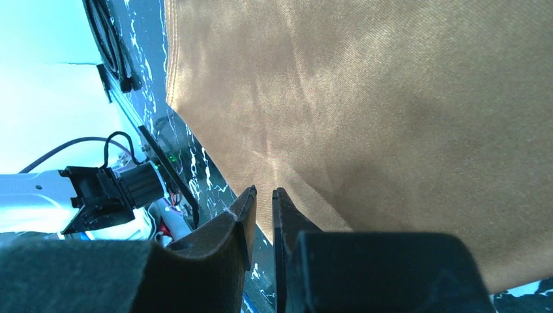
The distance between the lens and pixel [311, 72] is 0.126 meters.
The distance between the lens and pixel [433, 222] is 0.107 meters.
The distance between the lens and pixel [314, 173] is 0.152 meters.
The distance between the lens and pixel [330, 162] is 0.139 meters.
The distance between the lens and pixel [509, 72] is 0.072 meters.
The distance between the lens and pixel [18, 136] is 0.543 meters.
